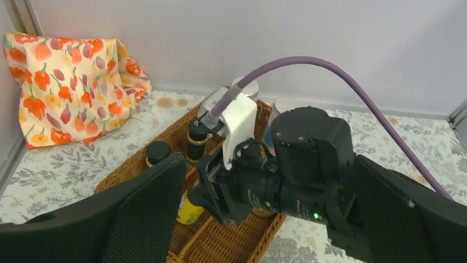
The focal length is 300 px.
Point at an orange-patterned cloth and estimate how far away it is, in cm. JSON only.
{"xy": [85, 83], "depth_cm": 59.5}
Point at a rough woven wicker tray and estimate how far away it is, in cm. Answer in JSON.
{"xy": [216, 252], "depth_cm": 53.4}
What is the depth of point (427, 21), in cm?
72.9
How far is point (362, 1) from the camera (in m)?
0.670
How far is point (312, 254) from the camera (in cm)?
58.5
